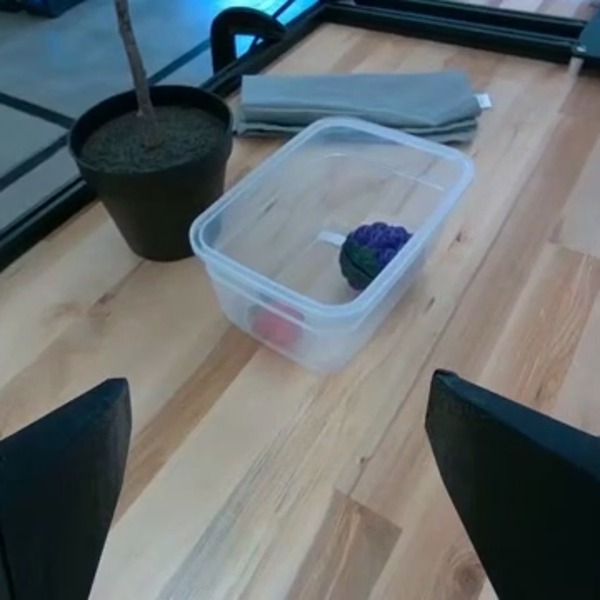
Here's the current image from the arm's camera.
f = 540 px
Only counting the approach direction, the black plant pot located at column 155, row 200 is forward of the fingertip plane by 28.2cm.
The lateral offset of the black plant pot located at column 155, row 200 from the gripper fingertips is 6.0cm to the left.
